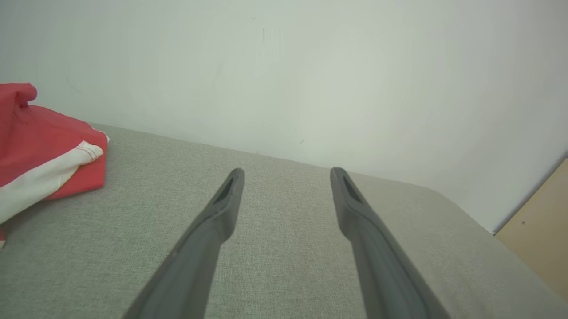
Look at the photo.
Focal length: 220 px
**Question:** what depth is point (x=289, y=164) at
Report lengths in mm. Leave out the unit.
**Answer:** 485

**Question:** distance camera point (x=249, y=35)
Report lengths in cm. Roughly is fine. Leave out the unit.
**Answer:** 50

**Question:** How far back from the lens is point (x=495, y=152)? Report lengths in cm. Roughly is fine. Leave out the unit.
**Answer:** 83

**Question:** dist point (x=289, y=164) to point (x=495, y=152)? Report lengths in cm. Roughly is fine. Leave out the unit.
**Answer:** 90

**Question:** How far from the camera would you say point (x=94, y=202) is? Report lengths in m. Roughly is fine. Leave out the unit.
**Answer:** 0.24

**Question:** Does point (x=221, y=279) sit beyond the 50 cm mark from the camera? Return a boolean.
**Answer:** false

